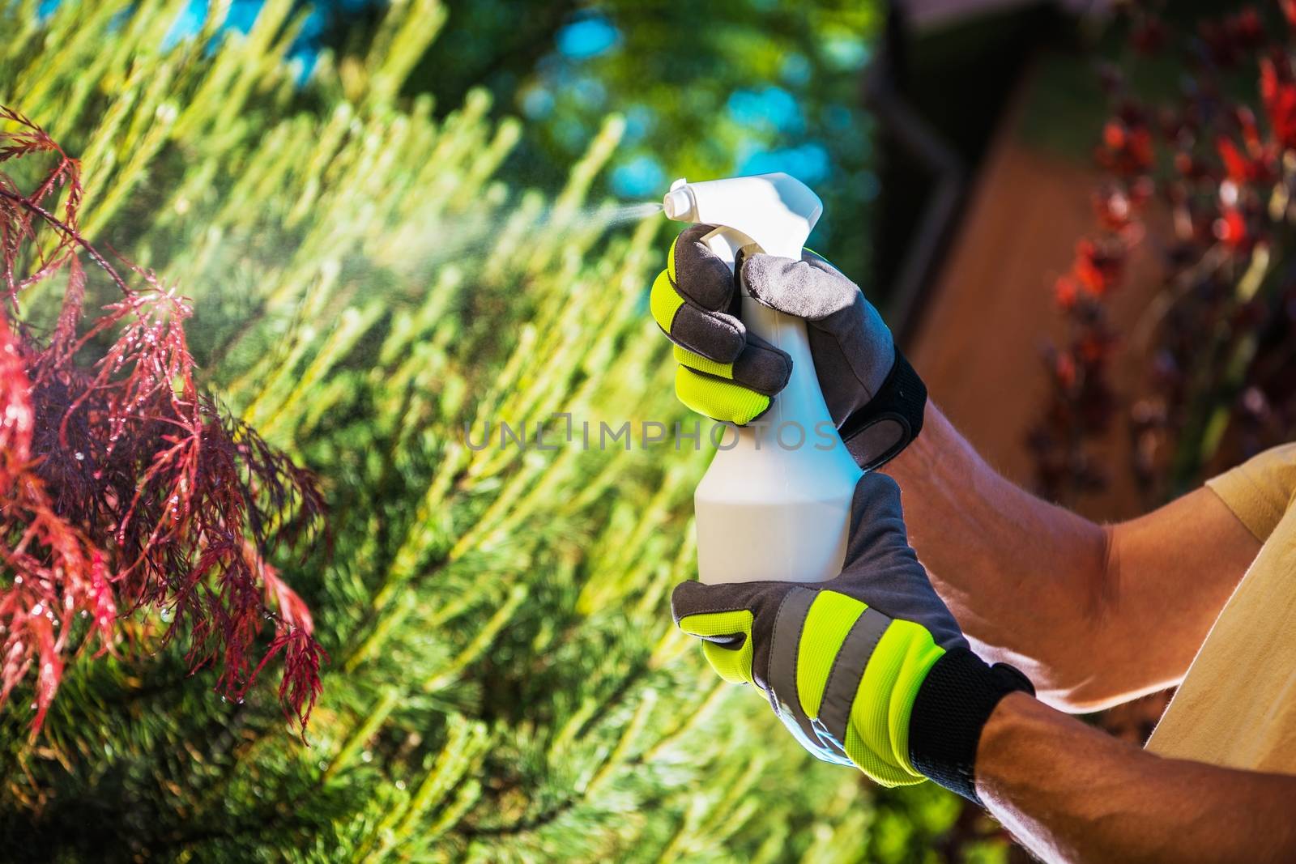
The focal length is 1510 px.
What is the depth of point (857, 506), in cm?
95.9
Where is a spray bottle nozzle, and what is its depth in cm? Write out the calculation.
Location: (749, 209)
Edge pixels: (662, 198), (816, 219)
Apparent span = √((816 − 662)² + (219 − 198)²) = 155 px
Actual span ≈ 10.1 cm
Distance = focal length × actual span ÷ apparent span = 1510 × 10.1 ÷ 155 = 98.4 cm
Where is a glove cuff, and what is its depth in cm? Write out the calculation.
Location: (957, 717)
Edge pixels: (932, 779), (980, 658)
Apparent span = √((980 − 932)² + (779 − 658)²) = 130 px
Actual span ≈ 7.4 cm
Distance = focal length × actual span ÷ apparent span = 1510 × 7.4 ÷ 130 = 86.0 cm
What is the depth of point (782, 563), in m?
0.948
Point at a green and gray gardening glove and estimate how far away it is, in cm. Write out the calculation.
Location: (859, 654)
Edge pixels: (687, 582), (980, 734)
Apparent span = √((980 − 687)² + (734 − 582)²) = 330 px
Actual span ≈ 19.4 cm
Distance = focal length × actual span ÷ apparent span = 1510 × 19.4 ÷ 330 = 88.8 cm
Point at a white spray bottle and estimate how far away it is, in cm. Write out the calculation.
Location: (795, 438)
Edge pixels: (752, 177), (783, 578)
Apparent span = √((783 − 752)² + (578 − 177)²) = 402 px
Actual span ≈ 25.8 cm
Distance = focal length × actual span ÷ apparent span = 1510 × 25.8 ÷ 402 = 96.9 cm
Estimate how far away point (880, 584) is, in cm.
91.1
